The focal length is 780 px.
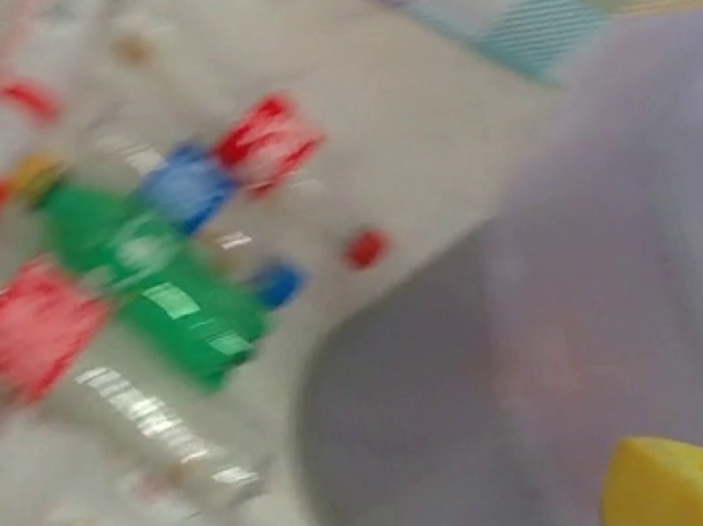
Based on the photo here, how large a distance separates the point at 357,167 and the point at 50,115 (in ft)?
0.82

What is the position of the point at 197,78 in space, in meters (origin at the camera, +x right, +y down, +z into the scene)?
(-0.111, -0.133, 0.543)

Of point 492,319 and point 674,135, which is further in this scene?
point 492,319

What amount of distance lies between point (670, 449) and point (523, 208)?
228 millimetres

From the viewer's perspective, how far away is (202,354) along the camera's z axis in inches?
16.31

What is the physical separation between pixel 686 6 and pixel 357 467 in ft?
1.90

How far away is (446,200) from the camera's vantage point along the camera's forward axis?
25.30 inches

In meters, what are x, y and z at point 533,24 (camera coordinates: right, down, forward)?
(0.180, -0.237, 0.778)

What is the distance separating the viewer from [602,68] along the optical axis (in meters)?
0.32

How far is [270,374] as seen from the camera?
0.48m

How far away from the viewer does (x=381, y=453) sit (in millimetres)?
407

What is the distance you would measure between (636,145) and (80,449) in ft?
0.87

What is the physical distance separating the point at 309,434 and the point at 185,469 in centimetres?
8.0

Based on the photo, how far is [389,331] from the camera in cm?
42.4

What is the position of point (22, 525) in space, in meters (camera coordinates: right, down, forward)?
(-0.139, 0.112, 0.325)

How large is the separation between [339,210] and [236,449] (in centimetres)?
20.5

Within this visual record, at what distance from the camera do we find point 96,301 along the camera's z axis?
0.37 m

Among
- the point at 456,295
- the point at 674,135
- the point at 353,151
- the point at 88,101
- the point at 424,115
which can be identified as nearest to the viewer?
the point at 674,135

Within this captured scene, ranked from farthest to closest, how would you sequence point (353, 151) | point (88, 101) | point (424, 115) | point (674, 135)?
point (424, 115) → point (353, 151) → point (88, 101) → point (674, 135)

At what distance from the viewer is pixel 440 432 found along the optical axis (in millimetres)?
363

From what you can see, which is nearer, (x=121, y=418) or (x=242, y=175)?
(x=121, y=418)

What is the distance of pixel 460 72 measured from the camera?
2.393 ft

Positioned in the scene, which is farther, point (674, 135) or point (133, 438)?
point (133, 438)
